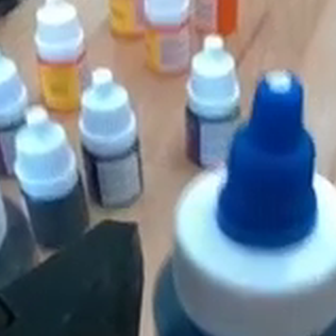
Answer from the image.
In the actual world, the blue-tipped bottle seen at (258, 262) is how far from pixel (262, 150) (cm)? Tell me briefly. The straight-line distance between the blue-tipped bottle seen at (258, 262) and pixel (262, 150) is 1.7 cm.
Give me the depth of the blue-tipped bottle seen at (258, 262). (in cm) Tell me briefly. Along the camera's viewing axis, the blue-tipped bottle seen at (258, 262) is 9.7 cm out.
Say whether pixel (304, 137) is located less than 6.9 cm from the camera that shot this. No.
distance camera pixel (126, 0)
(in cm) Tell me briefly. In this image, the depth of pixel (126, 0) is roughly 29.3 cm.
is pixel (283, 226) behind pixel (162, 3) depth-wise No.
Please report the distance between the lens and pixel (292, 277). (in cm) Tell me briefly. Pixel (292, 277) lies at roughly 9.6 cm from the camera.
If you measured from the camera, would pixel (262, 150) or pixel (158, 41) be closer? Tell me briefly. Comparing pixel (262, 150) and pixel (158, 41), the smaller distance from the camera belongs to pixel (262, 150).
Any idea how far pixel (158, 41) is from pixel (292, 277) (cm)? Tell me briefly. The 3D distance between pixel (158, 41) and pixel (292, 277) comes to 19.4 cm.
